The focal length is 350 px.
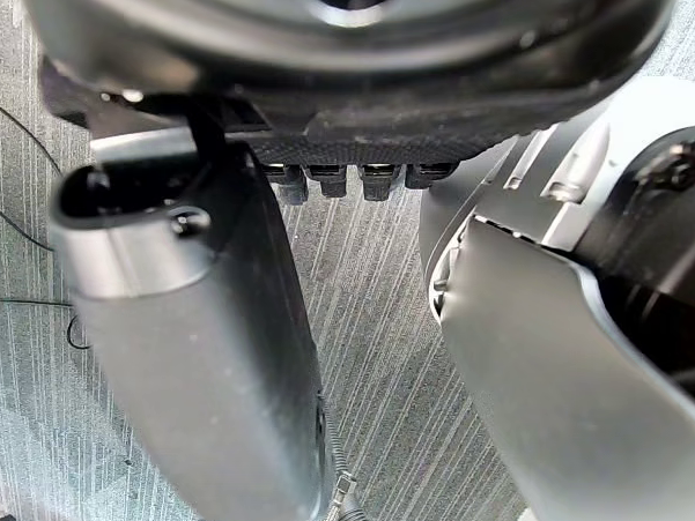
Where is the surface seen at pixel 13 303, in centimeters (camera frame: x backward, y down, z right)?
(-82.8, 10.1, -78.8)

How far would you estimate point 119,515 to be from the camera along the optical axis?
40.96 inches

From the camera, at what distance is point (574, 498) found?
0.08 meters

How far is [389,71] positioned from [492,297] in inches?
3.74

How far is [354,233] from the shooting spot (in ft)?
2.23

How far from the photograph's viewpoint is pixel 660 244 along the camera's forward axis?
88 mm

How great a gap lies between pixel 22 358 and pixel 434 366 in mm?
1021

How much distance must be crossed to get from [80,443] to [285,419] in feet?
4.05

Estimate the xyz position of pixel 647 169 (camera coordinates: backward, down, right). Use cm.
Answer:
(-10.1, -2.7, 8.7)

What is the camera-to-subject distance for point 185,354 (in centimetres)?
5.2

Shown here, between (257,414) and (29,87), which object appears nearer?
(257,414)

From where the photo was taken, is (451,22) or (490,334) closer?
(451,22)

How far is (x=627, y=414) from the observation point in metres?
0.07

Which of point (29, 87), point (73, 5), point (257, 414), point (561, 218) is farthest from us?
point (29, 87)

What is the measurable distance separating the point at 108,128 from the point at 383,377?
80.3 centimetres

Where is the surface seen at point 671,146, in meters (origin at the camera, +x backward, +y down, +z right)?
(-0.097, -0.032, 0.091)

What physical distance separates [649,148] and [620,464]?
3.49 inches

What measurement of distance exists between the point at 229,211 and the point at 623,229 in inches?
4.21

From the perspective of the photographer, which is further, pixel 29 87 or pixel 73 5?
pixel 29 87

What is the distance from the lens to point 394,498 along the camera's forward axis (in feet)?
3.02

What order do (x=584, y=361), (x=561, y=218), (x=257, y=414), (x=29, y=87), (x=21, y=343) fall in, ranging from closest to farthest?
(x=257, y=414) → (x=584, y=361) → (x=561, y=218) → (x=29, y=87) → (x=21, y=343)

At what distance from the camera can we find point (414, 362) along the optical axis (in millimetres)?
767

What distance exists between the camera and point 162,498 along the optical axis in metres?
0.97
